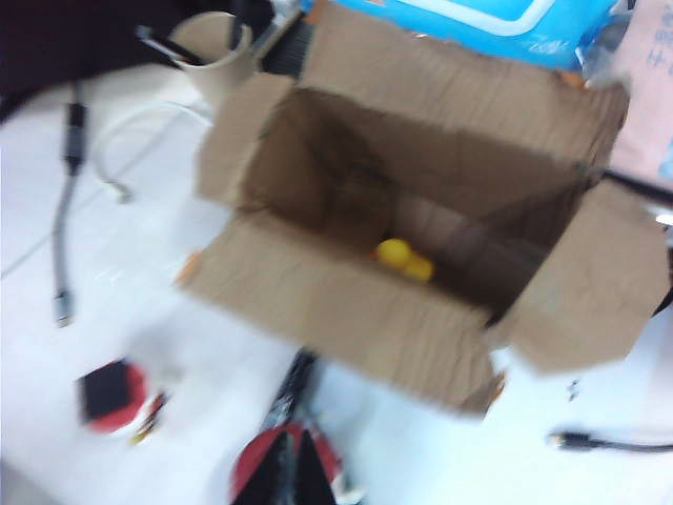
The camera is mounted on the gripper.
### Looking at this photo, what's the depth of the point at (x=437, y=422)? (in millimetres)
about 355 millimetres

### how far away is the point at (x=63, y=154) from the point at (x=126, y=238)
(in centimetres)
about 13.3 centimetres

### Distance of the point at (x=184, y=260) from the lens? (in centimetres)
about 44.9 centimetres

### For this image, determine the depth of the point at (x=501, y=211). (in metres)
about 0.342 metres

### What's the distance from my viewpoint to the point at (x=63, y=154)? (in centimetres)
about 51.3 centimetres

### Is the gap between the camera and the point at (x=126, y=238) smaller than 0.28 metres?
nope

